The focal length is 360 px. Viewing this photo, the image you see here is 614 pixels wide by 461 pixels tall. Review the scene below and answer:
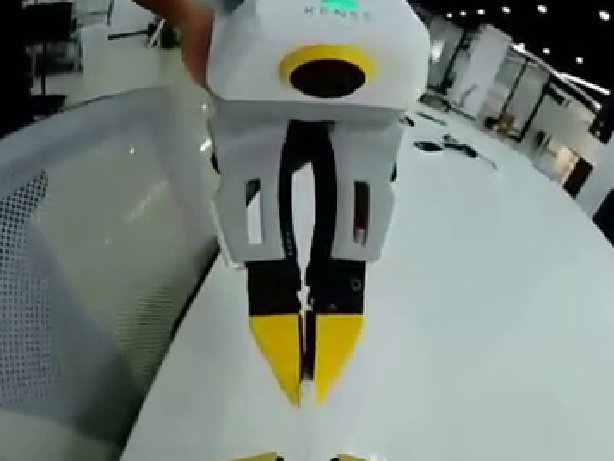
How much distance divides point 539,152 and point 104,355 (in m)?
6.48

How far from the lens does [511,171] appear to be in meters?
1.15

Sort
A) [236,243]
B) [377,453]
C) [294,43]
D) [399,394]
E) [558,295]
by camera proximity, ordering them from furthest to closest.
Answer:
[558,295] → [399,394] → [377,453] → [236,243] → [294,43]

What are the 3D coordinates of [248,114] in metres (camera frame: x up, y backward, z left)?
(0.048, -0.141, 0.023)

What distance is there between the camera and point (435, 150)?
900mm

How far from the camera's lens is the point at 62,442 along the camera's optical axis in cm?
14.6

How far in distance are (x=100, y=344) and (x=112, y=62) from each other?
14.546 feet

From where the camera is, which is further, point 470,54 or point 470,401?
point 470,54

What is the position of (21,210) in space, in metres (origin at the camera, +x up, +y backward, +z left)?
(0.019, -0.164, 0.166)

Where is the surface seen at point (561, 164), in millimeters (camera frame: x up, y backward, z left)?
(1189, -4596, -3941)

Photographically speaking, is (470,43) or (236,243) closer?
(236,243)

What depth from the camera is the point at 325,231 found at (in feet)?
0.54

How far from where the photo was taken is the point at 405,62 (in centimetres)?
10.5

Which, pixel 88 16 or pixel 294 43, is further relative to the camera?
pixel 88 16

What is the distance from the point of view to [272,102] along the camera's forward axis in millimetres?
130

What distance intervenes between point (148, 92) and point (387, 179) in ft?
0.78

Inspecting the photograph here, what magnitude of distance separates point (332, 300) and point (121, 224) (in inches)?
7.18

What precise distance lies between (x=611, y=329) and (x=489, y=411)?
1.593ft

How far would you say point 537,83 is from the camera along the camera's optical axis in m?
4.91

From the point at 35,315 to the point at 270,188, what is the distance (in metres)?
0.15

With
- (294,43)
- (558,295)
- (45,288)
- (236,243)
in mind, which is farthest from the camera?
(558,295)

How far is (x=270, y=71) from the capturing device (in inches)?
4.29

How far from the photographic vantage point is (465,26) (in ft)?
16.78
